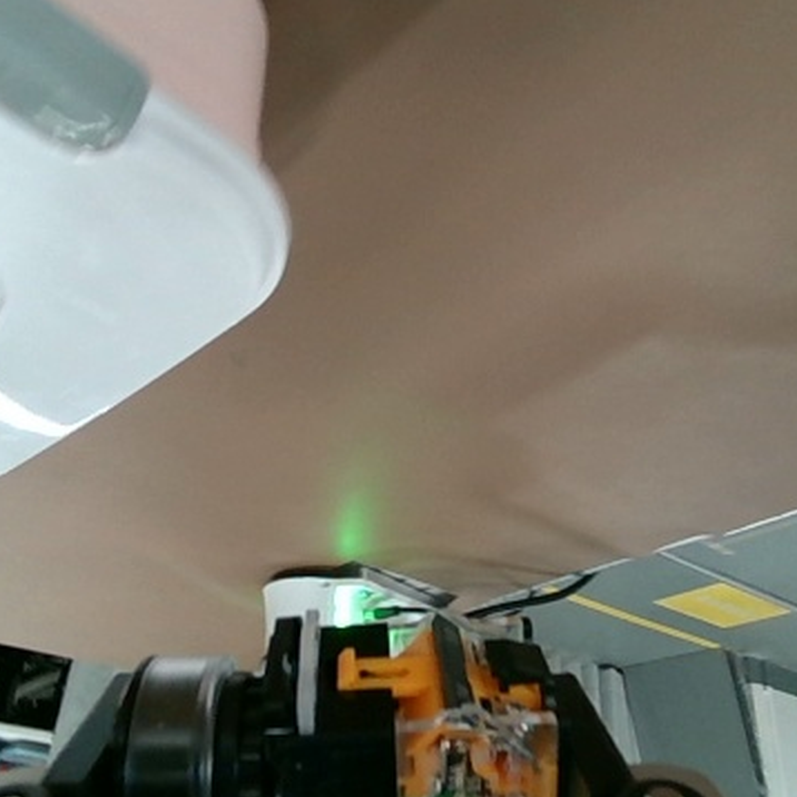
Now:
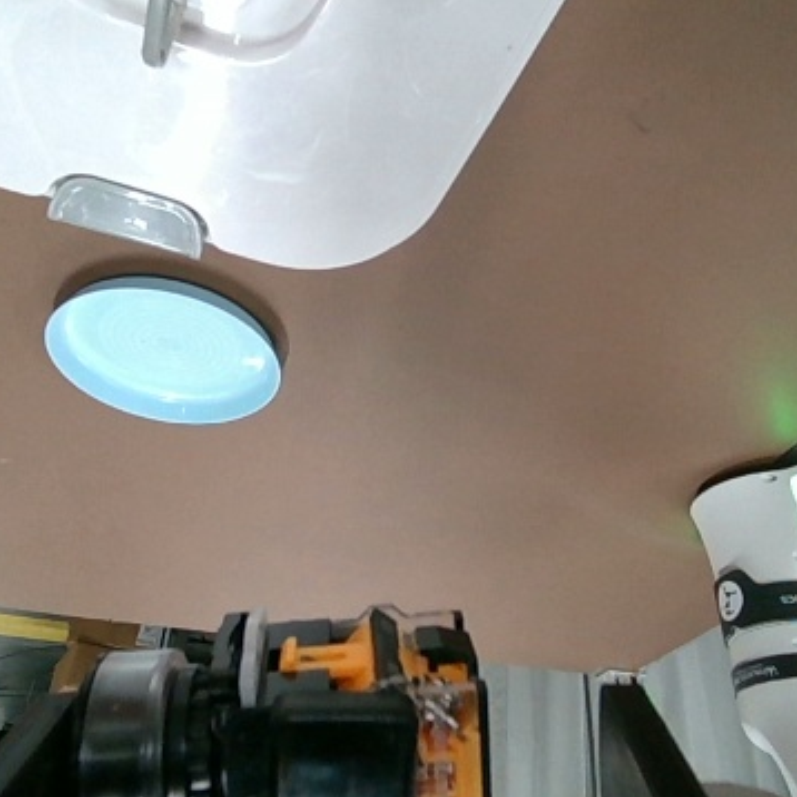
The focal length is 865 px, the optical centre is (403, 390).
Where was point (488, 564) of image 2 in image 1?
[90, 593]
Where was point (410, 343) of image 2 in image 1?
hidden
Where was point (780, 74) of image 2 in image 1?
[340, 362]
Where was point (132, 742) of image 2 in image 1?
moved
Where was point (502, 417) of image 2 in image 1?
[112, 501]
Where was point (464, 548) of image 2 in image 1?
[68, 579]
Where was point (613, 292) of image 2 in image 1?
[211, 447]
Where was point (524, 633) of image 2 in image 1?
[118, 645]
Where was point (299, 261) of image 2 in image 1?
out of view
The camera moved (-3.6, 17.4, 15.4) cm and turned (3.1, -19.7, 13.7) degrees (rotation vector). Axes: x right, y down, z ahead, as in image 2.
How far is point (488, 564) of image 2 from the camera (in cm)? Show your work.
Same point in image 1: (90, 593)
Lens distortion: small
Without the rotation = (90, 593) rotated by (-3.1, 19.7, -13.7) degrees = (455, 663)
Shift in y = 663 - 564 = 99 px
Pixels from centre = 663 - 390 = 273 px
Depth = (focal length * move down - pixels from centre * move ahead) / shift = (865 * 17.4 - 273 * 15.4) / 99 = (15051 - 4204.2) / 99 = 10846.8 / 99 = 109.6 cm
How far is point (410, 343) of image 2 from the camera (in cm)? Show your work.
Same point in image 1: hidden, so can't triangulate
Estimated depth: about 69.8 cm
